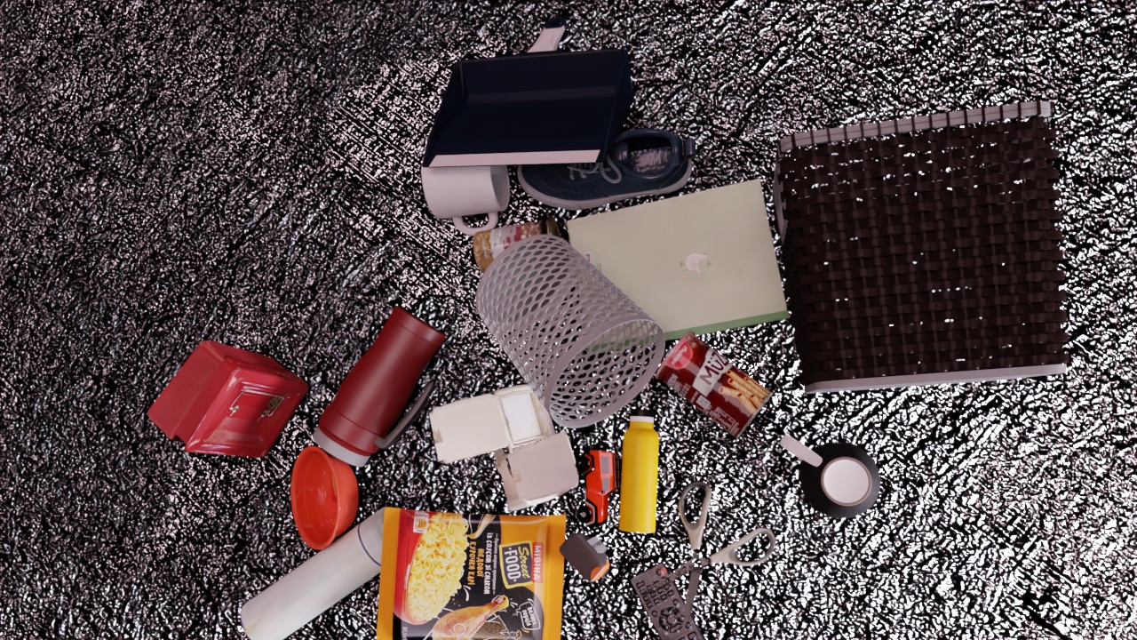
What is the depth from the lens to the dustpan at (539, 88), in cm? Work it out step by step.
Edge pixels: (440, 105), (631, 98)
Actual span parallel to the image plane ≈ 24.4 cm
Apparent span = √((631 - 440)² + (105 - 98)²) = 191 px
Focal length ≈ 820 px
Depth = focal length × actual span / apparent span = 820 × 24.4 / 191 = 104.8 cm
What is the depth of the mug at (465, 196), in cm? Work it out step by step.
Edge pixels: (424, 195), (509, 195)
Actual span parallel to the image plane ≈ 11.3 cm
Apparent span = 509 - 424 = 85 px
Depth = focal length × actual span / apparent span = 820 × 11.3 / 85 = 109.0 cm
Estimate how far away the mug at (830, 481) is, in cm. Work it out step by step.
Edge pixels: (783, 436), (872, 505)
Actual span parallel to the image plane ≈ 12.5 cm
Apparent span = √((872 - 783)² + (505 - 436)²) = 113 px
Depth = focal length × actual span / apparent span = 820 × 12.5 / 113 = 90.7 cm
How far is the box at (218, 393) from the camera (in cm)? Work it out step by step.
Edge pixels: (260, 354), (193, 452)
Actual span parallel to the image plane ≈ 15.4 cm
Apparent span = √((260 - 193)² + (452 - 354)²) = 119 px
Depth = focal length × actual span / apparent span = 820 × 15.4 / 119 = 106.1 cm
